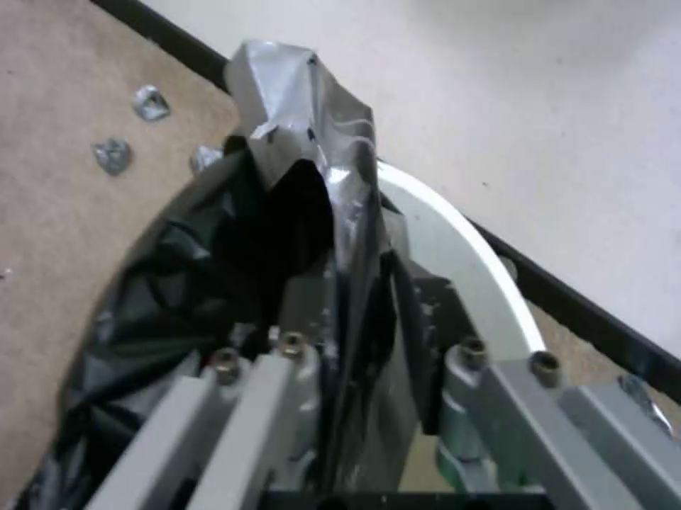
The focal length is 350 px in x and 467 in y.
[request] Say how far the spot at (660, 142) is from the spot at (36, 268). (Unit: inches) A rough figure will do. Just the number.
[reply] 30
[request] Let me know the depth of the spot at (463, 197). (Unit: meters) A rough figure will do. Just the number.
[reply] 0.52
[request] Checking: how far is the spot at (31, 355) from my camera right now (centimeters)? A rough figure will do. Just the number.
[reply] 43
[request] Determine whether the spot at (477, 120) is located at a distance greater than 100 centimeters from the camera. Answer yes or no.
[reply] no
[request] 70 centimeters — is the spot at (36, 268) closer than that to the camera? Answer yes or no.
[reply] yes
